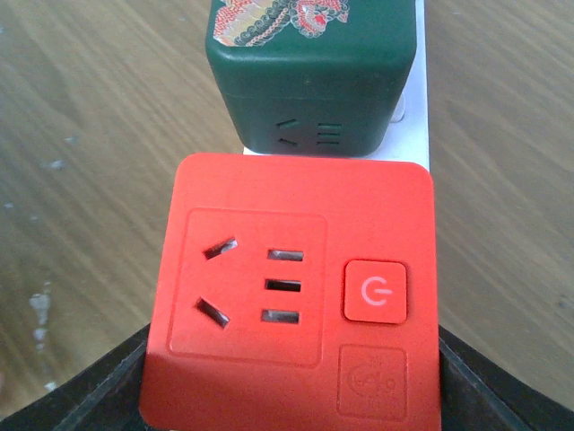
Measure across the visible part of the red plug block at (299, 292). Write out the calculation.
Physical size ≈ 5.7 cm
Edges: (157, 292), (436, 292)
Size in pixels = 436 − 157 = 279 px
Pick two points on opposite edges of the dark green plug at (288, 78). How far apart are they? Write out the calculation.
Physical size ≈ 5.1 cm
Edges: (215, 78), (406, 78)
Size in pixels = 406 − 215 = 191 px
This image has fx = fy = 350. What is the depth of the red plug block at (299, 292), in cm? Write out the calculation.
Depth = focal length × physical size ÷ size in pixels = 350 × 5.7 ÷ 279 = 7.2 cm
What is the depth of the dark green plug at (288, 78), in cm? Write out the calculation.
Depth = focal length × physical size ÷ size in pixels = 350 × 5.1 ÷ 191 = 9.3 cm
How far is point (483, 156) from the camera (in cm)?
17.9
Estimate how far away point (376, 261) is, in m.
0.070
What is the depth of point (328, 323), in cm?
6.8
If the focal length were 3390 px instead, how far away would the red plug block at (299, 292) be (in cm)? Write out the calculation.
Depth = focal length × physical size ÷ size in pixels = 3390 × 5.7 ÷ 279 = 69.3 cm
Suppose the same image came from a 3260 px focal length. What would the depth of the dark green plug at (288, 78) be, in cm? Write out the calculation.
Depth = focal length × physical size ÷ size in pixels = 3260 × 5.1 ÷ 191 = 87.0 cm
